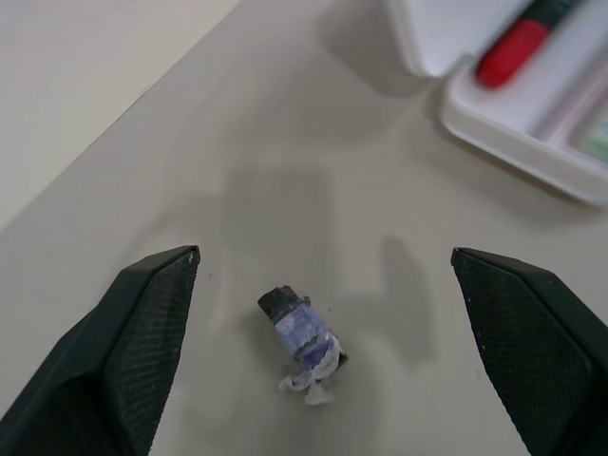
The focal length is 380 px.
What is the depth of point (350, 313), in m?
0.152
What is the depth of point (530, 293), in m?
0.071
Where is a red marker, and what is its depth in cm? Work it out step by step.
Location: (526, 35)
Edges: (514, 25), (539, 48)
Span in pixels = sqrt((539 - 514)^2 + (48 - 25)^2) = 34 px
Physical span: about 1.7 cm
Depth = focal length * physical span / span in pixels = 380 * 1.7 / 34 = 19.0 cm
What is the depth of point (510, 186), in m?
0.161
